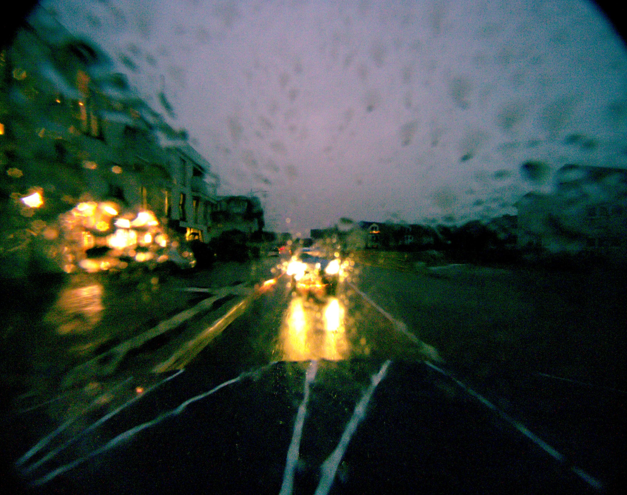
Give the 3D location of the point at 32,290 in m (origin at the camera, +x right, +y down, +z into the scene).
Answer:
(-8.88, 1.26, 6.92)

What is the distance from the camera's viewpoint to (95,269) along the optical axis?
31.2ft

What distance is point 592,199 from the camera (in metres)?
20.3

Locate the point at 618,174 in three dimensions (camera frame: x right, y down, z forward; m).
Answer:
(27.42, -6.84, 19.87)

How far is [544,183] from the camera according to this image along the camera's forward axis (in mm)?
23703

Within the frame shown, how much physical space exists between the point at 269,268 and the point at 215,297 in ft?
32.7

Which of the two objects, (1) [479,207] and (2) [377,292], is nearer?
(2) [377,292]

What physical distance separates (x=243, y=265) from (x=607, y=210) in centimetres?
3202

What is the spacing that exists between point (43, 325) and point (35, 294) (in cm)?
389

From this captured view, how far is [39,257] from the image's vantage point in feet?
28.5

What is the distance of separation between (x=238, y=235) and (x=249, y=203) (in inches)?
287

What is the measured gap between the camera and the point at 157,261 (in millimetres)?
9801

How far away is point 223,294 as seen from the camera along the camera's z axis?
23.8 ft

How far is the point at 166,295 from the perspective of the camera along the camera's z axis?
678 centimetres

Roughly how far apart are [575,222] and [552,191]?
12.7ft

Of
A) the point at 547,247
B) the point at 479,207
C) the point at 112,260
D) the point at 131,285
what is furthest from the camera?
the point at 547,247

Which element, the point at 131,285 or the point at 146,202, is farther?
the point at 146,202

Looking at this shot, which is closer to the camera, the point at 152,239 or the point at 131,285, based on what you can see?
the point at 131,285

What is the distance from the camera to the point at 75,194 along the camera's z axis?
10.3 m

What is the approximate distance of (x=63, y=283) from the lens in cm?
810

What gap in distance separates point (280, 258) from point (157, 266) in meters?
21.1

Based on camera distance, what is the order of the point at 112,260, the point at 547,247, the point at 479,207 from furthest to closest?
the point at 547,247
the point at 479,207
the point at 112,260

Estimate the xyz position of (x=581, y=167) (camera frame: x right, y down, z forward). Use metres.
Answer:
(25.82, -8.00, 21.28)
